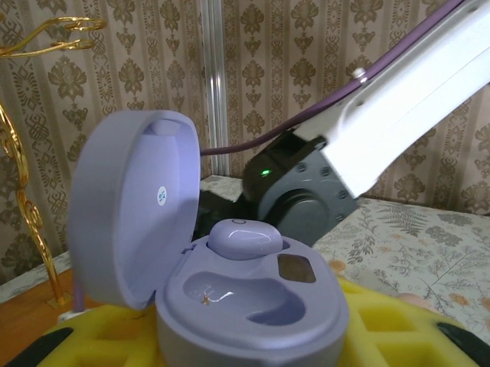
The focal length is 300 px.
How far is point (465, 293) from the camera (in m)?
0.408
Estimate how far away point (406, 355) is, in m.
0.056
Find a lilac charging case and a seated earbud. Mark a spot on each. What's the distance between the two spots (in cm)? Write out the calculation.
Lilac charging case: pixel (259, 311), depth ≈ 6.4 cm
Seated earbud: pixel (235, 238), depth ≈ 8.0 cm
Gap across the image ≈ 1.4 cm
Depth gap = 8.0 - 6.4 = 1.6 cm
Distance = sqrt(gap across the image^2 + depth gap^2) = sqrt(1.4^2 + 1.6^2) = 2.1 cm
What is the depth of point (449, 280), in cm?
43.3
